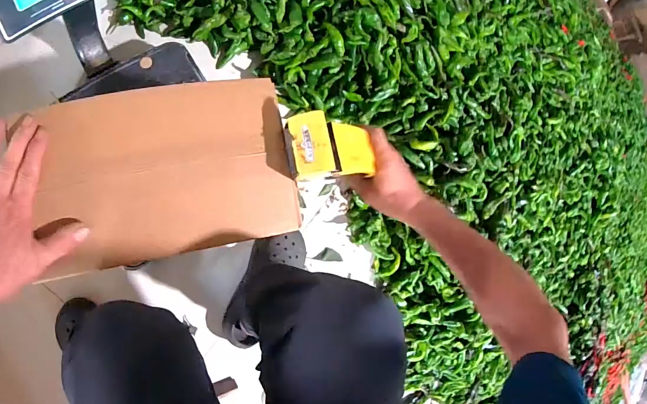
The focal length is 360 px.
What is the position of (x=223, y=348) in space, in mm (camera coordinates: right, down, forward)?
(-204, 306, 693)

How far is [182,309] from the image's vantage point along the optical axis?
2.128 feet

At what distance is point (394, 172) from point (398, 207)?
0.146 ft

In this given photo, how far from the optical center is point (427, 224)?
0.45 meters

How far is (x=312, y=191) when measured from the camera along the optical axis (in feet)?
2.60

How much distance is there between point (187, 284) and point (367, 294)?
0.49 metres

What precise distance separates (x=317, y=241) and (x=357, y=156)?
398 mm

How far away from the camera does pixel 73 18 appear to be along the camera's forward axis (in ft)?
1.46

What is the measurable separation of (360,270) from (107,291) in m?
0.55

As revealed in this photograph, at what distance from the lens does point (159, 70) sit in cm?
57.0

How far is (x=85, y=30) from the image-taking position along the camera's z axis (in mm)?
487

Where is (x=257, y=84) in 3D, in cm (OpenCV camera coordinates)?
(-6.6, -12.6, 36.8)

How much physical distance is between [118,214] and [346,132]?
0.847 feet

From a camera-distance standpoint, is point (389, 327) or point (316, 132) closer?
point (389, 327)

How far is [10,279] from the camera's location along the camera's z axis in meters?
0.21

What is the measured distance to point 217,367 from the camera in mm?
680

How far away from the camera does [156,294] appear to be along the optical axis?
2.065ft

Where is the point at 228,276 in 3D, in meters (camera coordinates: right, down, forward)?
(-0.192, 0.150, 0.706)

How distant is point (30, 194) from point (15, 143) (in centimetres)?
5.4
